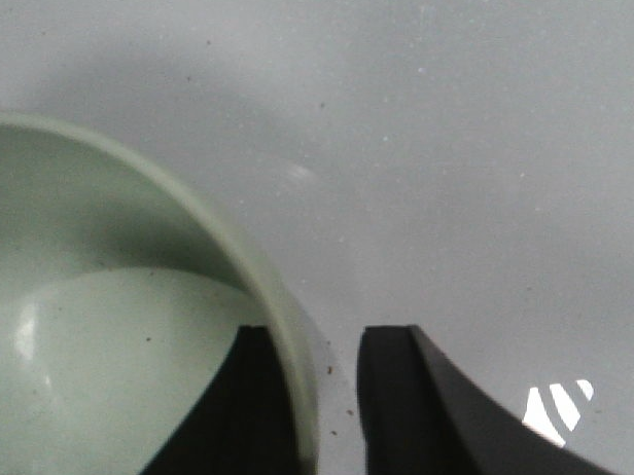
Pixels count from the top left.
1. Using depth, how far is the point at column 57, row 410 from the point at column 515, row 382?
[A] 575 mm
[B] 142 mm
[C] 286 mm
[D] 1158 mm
B
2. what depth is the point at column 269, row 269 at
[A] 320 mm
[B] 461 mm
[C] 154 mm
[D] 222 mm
C
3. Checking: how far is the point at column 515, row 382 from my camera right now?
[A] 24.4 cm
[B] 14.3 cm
B
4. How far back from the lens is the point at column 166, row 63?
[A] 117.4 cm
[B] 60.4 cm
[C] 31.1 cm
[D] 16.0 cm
D
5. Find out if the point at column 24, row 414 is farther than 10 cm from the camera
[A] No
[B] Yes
B
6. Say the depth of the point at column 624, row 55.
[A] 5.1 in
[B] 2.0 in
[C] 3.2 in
A
